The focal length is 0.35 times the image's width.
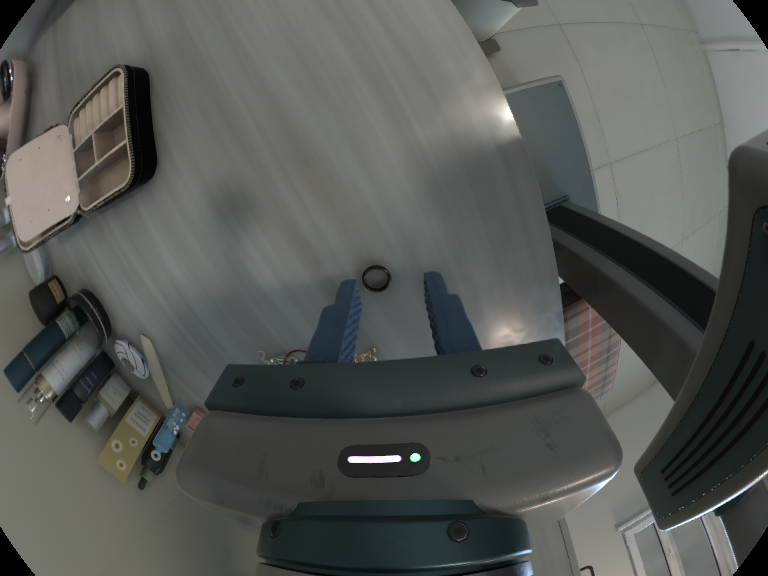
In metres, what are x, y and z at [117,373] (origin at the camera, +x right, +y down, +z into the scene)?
(-0.401, 0.129, 0.254)

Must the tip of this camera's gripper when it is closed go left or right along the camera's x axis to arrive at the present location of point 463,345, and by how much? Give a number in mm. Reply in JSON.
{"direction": "right", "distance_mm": 24}

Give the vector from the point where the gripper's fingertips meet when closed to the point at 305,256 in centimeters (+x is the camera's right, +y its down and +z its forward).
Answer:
(-5.6, -2.2, 1.0)

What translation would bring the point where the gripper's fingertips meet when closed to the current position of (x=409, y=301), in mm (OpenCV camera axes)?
(13, 8, 25)

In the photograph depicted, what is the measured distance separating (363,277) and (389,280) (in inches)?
0.67

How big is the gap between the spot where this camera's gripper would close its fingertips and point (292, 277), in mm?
70

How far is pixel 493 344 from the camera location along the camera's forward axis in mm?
207

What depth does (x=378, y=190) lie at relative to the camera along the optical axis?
153 mm

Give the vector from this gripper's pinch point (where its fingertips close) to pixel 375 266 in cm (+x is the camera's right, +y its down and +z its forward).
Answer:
(-1.0, -1.5, 0.9)

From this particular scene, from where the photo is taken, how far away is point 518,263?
173mm

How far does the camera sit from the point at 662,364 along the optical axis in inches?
9.03

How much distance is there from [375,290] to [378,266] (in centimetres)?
1.7

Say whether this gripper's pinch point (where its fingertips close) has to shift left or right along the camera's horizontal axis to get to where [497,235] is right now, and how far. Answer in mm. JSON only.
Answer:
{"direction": "right", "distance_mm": 69}

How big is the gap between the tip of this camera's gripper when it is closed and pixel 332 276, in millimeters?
43

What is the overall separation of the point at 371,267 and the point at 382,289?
1.7cm

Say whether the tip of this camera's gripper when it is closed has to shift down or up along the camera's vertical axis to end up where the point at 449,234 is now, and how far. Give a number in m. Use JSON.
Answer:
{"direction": "up", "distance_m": 0.035}

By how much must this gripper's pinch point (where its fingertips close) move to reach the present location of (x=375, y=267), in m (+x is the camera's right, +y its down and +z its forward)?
(-0.010, -0.014, 0.009)

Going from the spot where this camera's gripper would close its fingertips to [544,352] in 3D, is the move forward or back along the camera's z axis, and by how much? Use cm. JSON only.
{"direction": "back", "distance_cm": 9.5}

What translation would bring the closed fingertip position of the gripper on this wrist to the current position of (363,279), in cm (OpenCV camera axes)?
(-1.8, -0.7, 1.3)

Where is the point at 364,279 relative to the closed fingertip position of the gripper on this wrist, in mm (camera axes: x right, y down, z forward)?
(-17, -7, 13)
